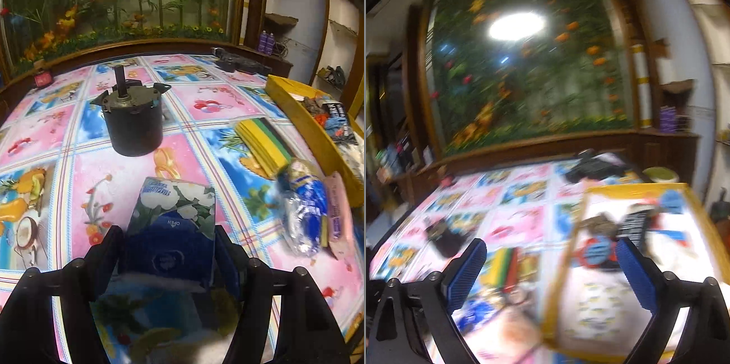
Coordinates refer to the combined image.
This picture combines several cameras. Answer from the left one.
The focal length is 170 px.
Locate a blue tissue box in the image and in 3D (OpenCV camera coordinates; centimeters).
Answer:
(175, 207), at (-0.4, 1.7, 11.4)

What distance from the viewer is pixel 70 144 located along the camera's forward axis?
0.176 m

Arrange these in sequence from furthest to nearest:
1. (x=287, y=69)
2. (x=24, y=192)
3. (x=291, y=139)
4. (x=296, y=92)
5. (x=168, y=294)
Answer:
1. (x=287, y=69)
2. (x=296, y=92)
3. (x=291, y=139)
4. (x=24, y=192)
5. (x=168, y=294)

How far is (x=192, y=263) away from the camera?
9.3cm

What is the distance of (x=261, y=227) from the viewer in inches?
5.25

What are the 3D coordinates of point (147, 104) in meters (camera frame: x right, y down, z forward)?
(-0.027, -0.064, 0.131)

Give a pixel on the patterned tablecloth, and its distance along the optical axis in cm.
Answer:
(34,196), 12.9 cm

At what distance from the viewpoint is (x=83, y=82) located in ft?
1.006

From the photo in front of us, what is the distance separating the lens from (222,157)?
178 mm

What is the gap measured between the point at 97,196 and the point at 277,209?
0.545ft

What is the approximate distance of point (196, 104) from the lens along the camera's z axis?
24.4 cm

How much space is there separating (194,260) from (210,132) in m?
0.154

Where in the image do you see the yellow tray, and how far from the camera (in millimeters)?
[295,111], 235 millimeters

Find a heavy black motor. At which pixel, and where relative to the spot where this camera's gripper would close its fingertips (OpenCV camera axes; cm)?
(130, 123), offset (-3.1, -8.7, 0.8)

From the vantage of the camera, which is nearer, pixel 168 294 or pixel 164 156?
pixel 168 294

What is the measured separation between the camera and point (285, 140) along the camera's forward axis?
0.215m

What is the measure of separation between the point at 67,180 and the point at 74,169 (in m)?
0.016

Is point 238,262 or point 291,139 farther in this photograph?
point 291,139

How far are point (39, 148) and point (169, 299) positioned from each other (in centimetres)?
23.1

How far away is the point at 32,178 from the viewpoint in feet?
0.461

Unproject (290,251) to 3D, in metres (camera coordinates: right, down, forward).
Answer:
(0.096, 0.059, 0.121)

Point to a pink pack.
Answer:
(338, 213)
